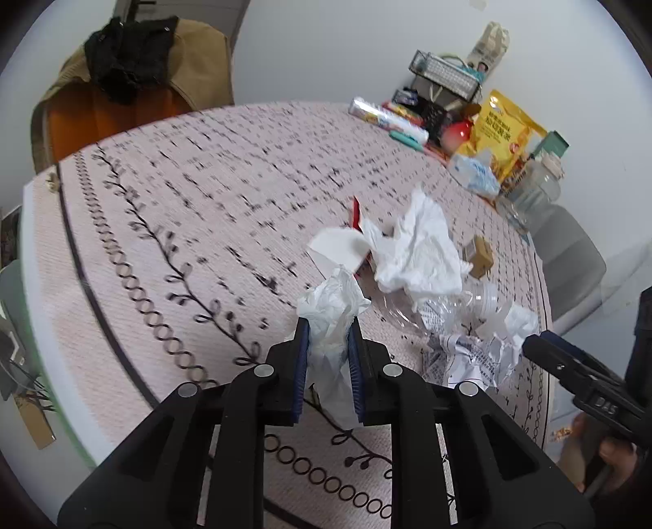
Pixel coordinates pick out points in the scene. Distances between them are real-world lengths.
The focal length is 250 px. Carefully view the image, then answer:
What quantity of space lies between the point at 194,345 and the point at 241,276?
0.193 ft

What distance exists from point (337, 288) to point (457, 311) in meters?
0.148

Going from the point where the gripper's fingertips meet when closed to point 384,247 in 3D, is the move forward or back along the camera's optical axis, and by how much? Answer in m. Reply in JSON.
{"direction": "forward", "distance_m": 0.030}

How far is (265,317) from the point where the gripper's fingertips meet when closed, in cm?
4.4

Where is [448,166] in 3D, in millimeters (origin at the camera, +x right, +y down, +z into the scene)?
(299, -228, 525)

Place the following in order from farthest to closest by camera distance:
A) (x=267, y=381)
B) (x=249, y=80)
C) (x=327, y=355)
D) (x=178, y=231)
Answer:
(x=249, y=80), (x=178, y=231), (x=327, y=355), (x=267, y=381)

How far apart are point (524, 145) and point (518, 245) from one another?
13.54 inches

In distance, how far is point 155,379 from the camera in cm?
10.2

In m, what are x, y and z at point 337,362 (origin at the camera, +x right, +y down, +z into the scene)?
(0.005, 0.046, 0.107)

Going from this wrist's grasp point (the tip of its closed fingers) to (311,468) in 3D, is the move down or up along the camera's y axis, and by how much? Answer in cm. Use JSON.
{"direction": "down", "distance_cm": 7.8}

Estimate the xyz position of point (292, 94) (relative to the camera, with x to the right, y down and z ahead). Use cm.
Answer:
(-18.0, -91.5, 115.4)

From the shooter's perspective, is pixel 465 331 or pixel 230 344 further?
pixel 465 331

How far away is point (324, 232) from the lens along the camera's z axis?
0.722ft

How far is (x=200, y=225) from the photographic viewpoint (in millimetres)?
179

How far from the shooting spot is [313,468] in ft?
0.334

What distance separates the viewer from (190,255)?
16.0cm

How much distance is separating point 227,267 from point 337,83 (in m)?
1.212

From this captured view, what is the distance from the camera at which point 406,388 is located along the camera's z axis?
67mm

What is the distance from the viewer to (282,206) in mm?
227

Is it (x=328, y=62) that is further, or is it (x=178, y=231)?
(x=328, y=62)

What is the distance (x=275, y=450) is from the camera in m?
0.103

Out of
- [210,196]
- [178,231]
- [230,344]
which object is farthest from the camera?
[210,196]

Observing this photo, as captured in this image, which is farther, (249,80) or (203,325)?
(249,80)

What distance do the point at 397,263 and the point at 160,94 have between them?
0.635 meters

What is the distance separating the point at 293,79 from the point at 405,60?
0.627 meters

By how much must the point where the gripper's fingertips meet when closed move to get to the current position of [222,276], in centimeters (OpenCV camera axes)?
(-7.0, -2.4, 2.9)

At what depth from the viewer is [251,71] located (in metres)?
1.200
